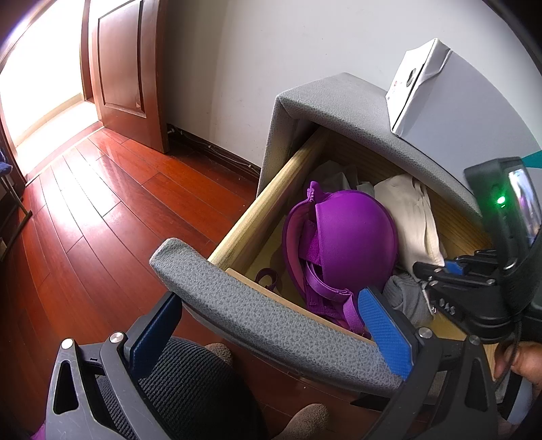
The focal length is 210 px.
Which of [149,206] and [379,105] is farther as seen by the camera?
[149,206]

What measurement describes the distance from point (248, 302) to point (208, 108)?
922mm

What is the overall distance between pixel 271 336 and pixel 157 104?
1.04 meters

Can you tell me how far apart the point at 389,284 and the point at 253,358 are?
49.8cm

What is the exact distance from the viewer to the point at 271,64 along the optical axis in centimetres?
52.9

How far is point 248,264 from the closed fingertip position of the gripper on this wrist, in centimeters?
7.2

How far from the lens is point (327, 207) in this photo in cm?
17.6

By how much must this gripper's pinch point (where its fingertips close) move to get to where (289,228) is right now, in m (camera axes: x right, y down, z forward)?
(0.018, -0.036, 0.059)

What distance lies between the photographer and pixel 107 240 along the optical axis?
2.177ft

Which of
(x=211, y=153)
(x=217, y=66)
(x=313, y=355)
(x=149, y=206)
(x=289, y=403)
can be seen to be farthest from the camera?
(x=211, y=153)

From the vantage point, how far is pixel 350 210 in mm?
174

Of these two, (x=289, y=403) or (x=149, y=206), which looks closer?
(x=289, y=403)

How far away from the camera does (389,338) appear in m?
0.07

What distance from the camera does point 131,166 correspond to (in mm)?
885

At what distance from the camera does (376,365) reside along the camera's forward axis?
8.0 cm

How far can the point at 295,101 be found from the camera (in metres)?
0.17

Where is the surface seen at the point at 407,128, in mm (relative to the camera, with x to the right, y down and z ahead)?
(131, -96, 151)

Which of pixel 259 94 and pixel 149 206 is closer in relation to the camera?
pixel 259 94

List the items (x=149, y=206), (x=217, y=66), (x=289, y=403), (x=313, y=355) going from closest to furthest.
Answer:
(x=313, y=355) → (x=289, y=403) → (x=217, y=66) → (x=149, y=206)

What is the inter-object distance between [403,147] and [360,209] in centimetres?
7.5

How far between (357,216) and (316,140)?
12.1 cm

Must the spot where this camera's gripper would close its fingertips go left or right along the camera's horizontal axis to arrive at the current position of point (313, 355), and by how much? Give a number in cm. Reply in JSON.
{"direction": "right", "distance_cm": 2.1}

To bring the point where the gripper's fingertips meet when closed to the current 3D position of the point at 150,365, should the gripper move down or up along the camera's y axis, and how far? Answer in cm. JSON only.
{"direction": "down", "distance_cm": 2.2}

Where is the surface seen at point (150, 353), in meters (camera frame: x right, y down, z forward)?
(-0.050, 0.052, 0.066)

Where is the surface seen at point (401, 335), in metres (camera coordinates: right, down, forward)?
(0.053, 0.042, 0.063)

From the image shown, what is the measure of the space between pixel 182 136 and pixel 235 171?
1.244 ft

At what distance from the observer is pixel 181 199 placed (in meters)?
0.82
